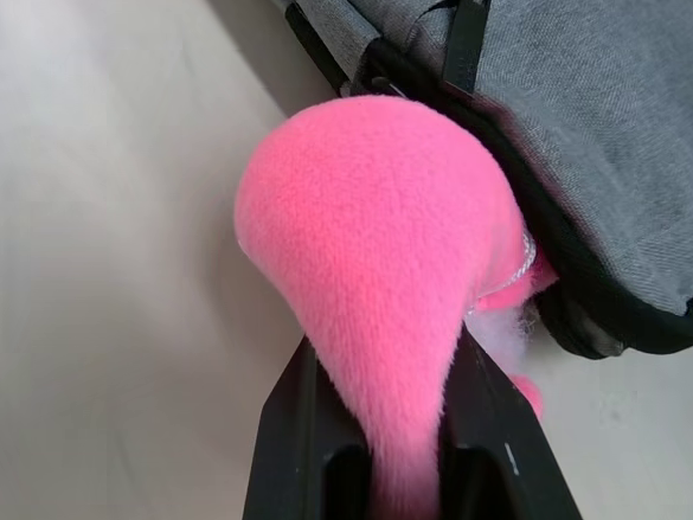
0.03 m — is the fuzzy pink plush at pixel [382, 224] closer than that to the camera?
No.
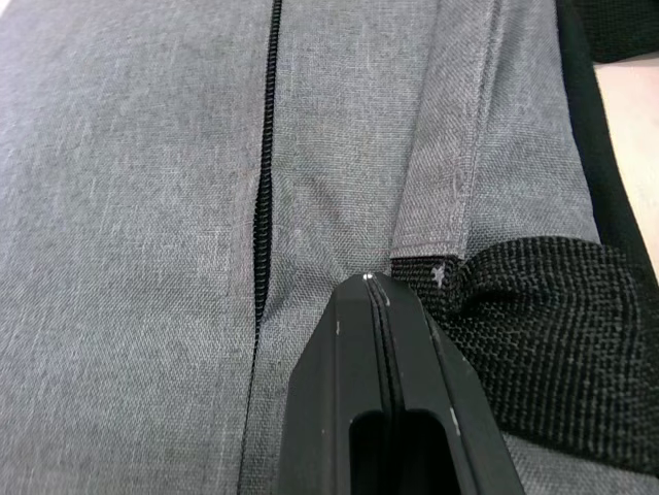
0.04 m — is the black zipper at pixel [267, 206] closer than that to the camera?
No.
